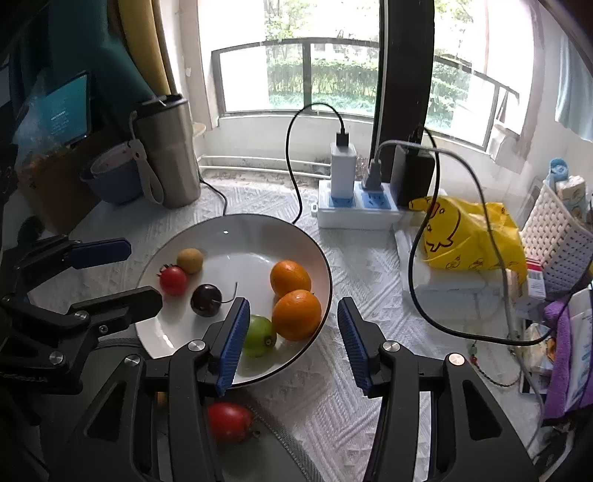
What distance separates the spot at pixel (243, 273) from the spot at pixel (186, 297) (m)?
0.061 m
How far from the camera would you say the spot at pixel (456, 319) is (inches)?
6.5 in
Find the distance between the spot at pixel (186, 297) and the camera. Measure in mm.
196 mm
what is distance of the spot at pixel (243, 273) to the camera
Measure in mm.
216 mm
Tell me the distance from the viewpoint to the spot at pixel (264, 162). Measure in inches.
66.9 in
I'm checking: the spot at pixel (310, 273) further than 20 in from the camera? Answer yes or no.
No
